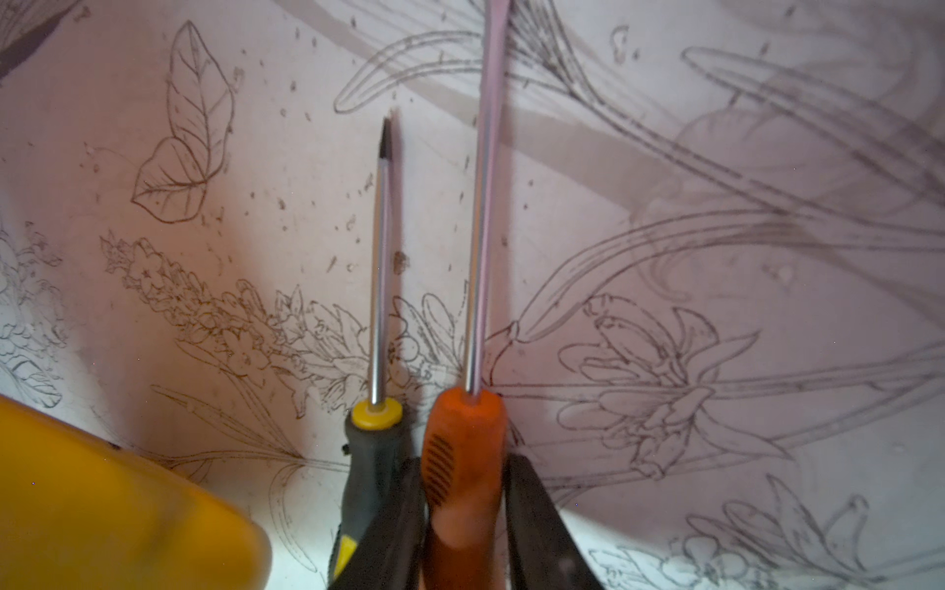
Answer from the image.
- offset from gripper axis to the orange screwdriver @ (464,439): left by 0 centimeters; up by 2 centimeters
- depth of the orange screwdriver @ (464,439): 8 centimeters
- distance from camera to the black-and-yellow screwdriver @ (375,431): 9 centimeters
